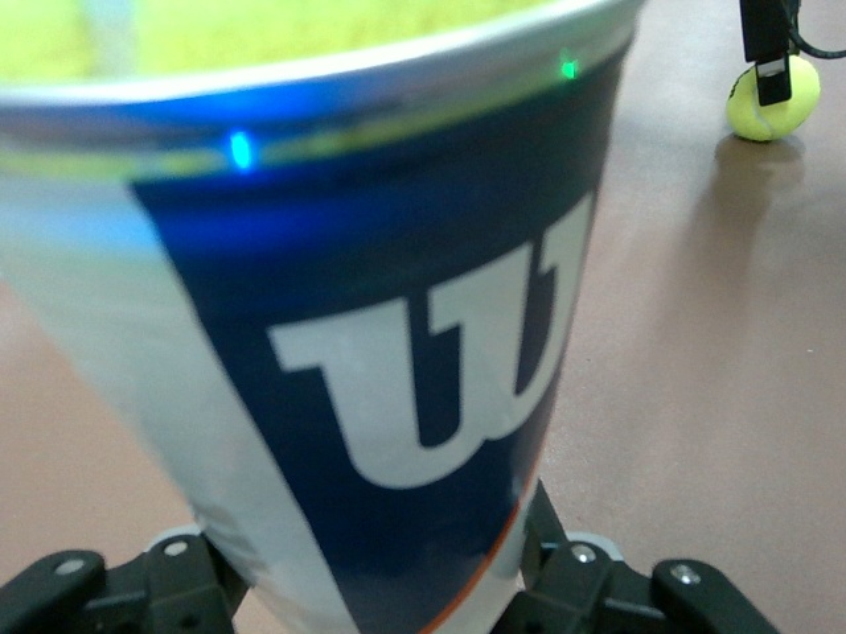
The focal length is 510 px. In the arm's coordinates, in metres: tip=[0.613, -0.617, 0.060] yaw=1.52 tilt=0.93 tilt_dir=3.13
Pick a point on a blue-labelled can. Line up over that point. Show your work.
Blue-labelled can: pixel (307, 264)
Spot straight below the gripper: (410, 588)
Offset right in the picture ≈ 0.005 m (measured in the arm's xy plane; from this camera angle, the point appears left of the landing spot)
Offset up in the picture ≈ -0.034 m (measured in the arm's xy plane; from this camera angle, the point appears above the landing spot)
Picture right, in the arm's axes = (cos(yaw), sin(yaw)) = (cos(1.52), sin(1.52)) = (0.051, 0.999)
Picture up, in the arm's axes = (-sin(yaw), cos(yaw)) = (-0.999, 0.051)
Move = offset right * picture right + offset up * picture up = 0.005 * (0.051, 0.999) + (-0.034) * (-0.999, 0.051) = (0.034, 0.003) m
Target = tip + move = (0.613, -0.617) + (0.034, 0.003) = (0.647, -0.614) m
Length of the move = sqrt(0.034^2 + 0.003^2) = 0.034 m
Lined up to begin with (within 0.02 m)? 0.034 >= 0.02, so no
